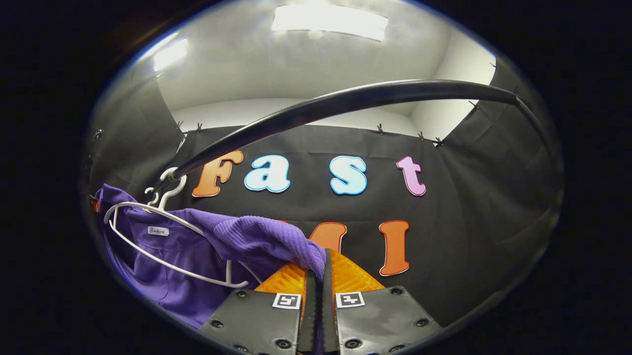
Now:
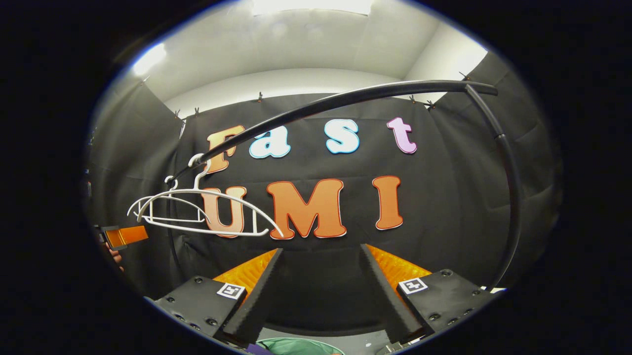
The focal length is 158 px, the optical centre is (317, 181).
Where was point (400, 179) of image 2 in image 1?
[409, 224]
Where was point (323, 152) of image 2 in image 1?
[326, 192]
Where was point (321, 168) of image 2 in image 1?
[323, 210]
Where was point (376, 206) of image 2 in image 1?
[381, 253]
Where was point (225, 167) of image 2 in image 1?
[215, 193]
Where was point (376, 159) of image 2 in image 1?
[384, 202]
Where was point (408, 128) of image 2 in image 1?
[417, 168]
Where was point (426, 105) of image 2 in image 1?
[435, 143]
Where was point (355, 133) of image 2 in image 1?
[363, 172]
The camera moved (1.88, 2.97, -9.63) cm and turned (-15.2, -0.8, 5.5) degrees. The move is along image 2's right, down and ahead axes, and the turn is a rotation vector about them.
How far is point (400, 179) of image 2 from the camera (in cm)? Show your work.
Match in image 1: (409, 224)
Lens distortion: too large to triangulate
Estimated depth: about 79.7 cm
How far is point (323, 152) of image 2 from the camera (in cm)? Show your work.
Match in image 1: (326, 192)
Lens distortion: small
Without the rotation = (326, 192) rotated by (15.2, 0.8, -5.5) degrees = (327, 149)
Shift in x = 327 - 323 = 4 px, too small to triangulate
Estimated depth: about 82.6 cm
